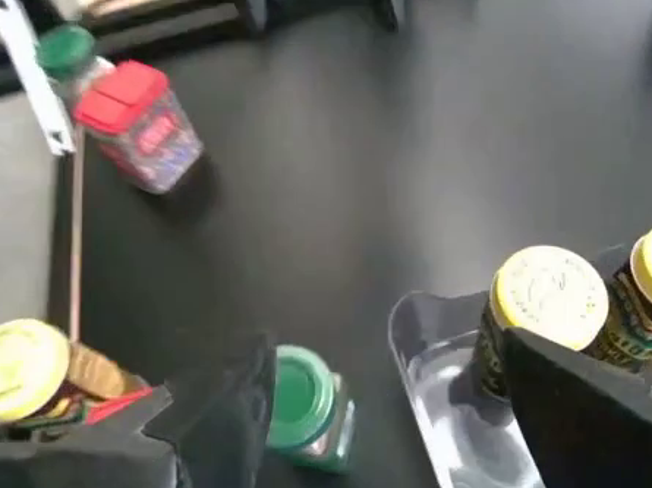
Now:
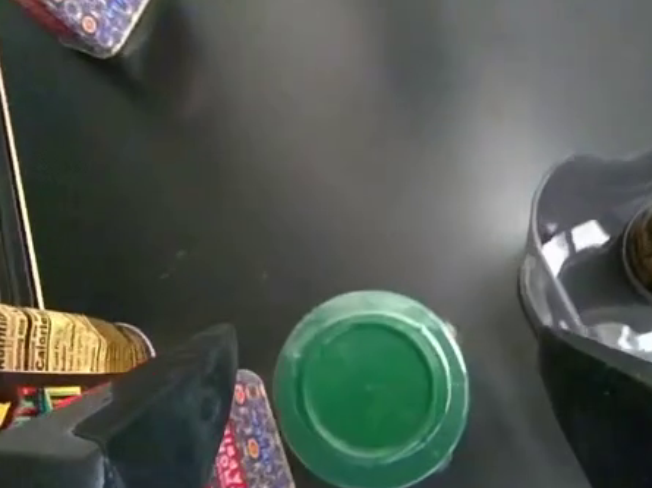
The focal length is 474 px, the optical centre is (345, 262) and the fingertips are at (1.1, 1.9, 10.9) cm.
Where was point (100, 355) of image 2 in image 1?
[116, 387]
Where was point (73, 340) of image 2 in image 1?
[105, 373]
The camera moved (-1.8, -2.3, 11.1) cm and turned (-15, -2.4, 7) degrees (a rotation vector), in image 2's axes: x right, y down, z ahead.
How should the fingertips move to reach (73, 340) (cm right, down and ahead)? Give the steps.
In image 1: (105, 373)
Lens distortion: small
Corrected for the turn = (105, 373) rotated by (15, 2.4, -7) degrees = (144, 272)
Parallax in x = 144 − 73 = 71 px
Pixels from centre = 144 − 345 = -201 px
Depth = (focal length × move right − pixels from centre × move ahead) ÷ parallax = (474 × (-1.8) − (-201) × 11.1) ÷ 71 = (-853.2 − (-2231.1)) ÷ 71 = 1377.9 ÷ 71 = 19.4 cm
Right of the camera = (x − centre x) × depth ÷ focal length = (73 − 345) × 19.4 ÷ 474 = -11.1 cm
Down from the camera = (y − centre y) × depth ÷ focal length = (340 − 262) × 19.4 ÷ 474 = 3.2 cm
Offset = (right, down, depth) − fingertips = (-11.1, 3.2, 19.4) − (1.1, 1.9, 10.9) = (-12.2, 1.3, 8.5) cm
Would closing now pinch that exact spot? no
